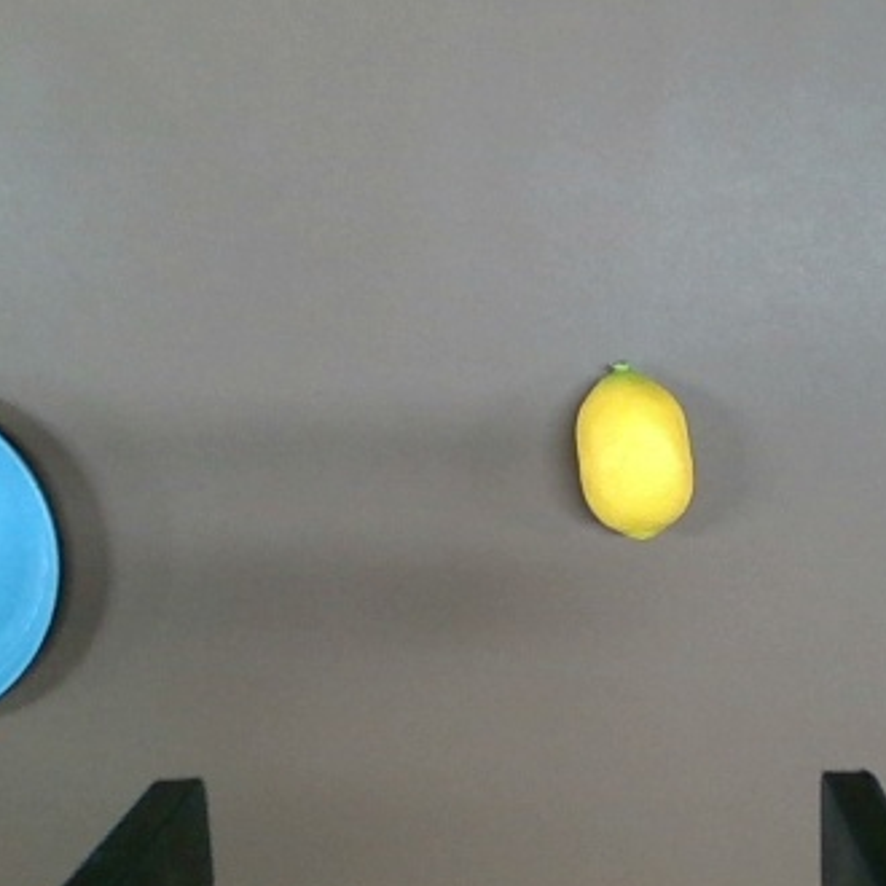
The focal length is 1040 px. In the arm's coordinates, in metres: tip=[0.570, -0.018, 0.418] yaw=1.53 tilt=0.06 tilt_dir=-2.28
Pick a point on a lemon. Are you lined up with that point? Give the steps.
Lemon: at (629, 430)
Spot straight below the gripper: (592, 465)
Error right in the image ≈ 0.020 m
Error up in the image ≈ 0.019 m
Image right, in the arm's axes = (cos(yaw), sin(yaw)) = (cos(1.53), sin(1.53)) = (0.041, 0.999)
Image up, in the arm's axes = (-sin(yaw), cos(yaw)) = (-0.999, 0.041)
Move = error right × image right + error up × image up = 0.020 × (0.041, 0.999) + 0.019 × (-0.999, 0.041) = (-0.018, 0.021) m
Target = tip + move = (0.570, -0.018) + (-0.018, 0.021) = (0.552, 0.003) m
Distance to move = √((-0.018)² + 0.021²) = 0.028 m
Lined up (within 0.02 m)? 0.028 ≥ 0.02, so no
